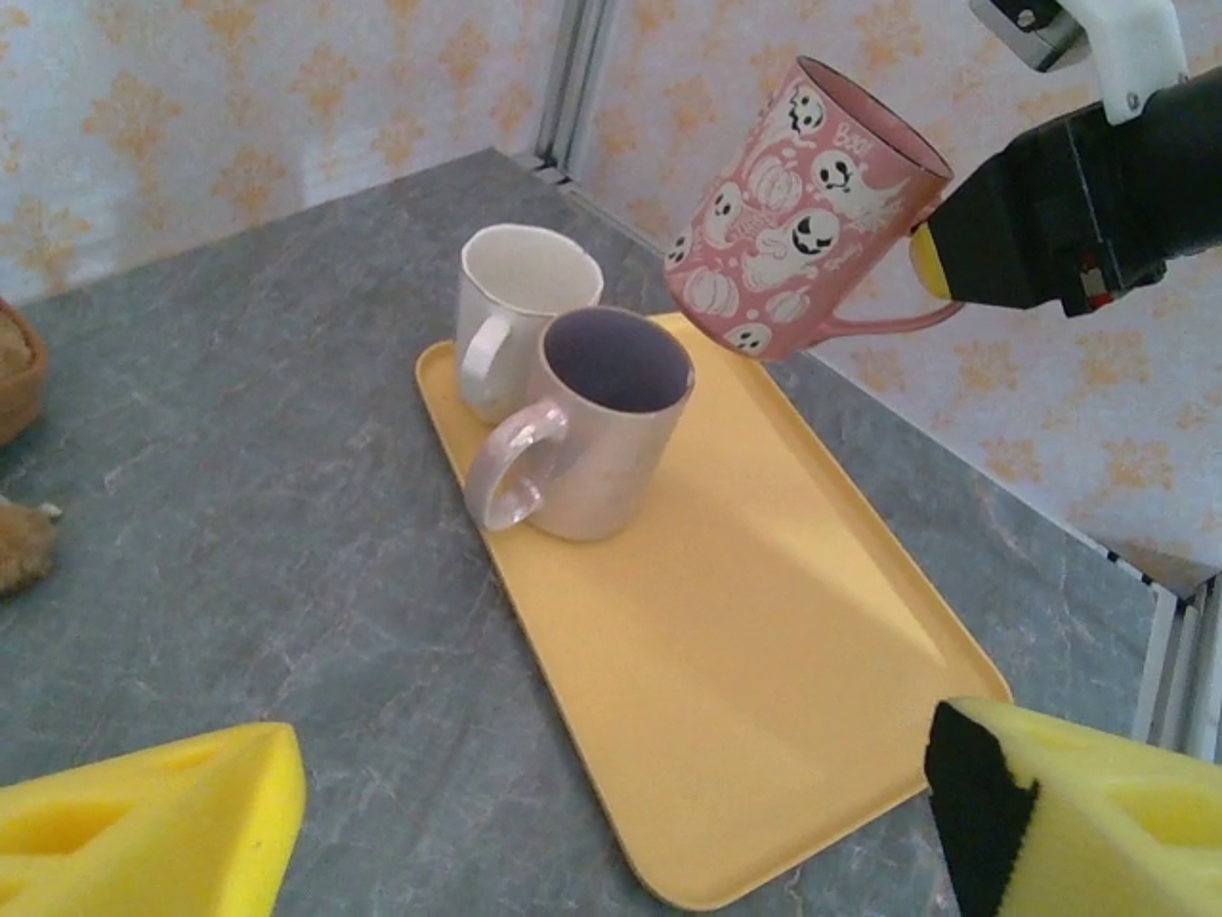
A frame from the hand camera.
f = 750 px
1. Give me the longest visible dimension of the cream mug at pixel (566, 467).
My estimate is 135 mm.
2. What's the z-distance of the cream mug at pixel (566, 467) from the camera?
Estimated at 405 mm.
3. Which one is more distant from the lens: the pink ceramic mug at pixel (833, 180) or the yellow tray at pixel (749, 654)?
The yellow tray is further away.
